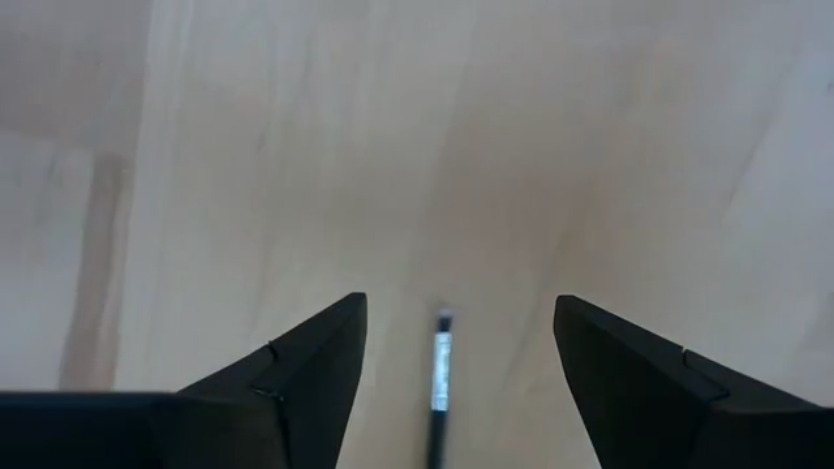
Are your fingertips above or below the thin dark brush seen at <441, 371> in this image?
above

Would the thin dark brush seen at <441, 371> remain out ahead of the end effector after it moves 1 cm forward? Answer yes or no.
yes

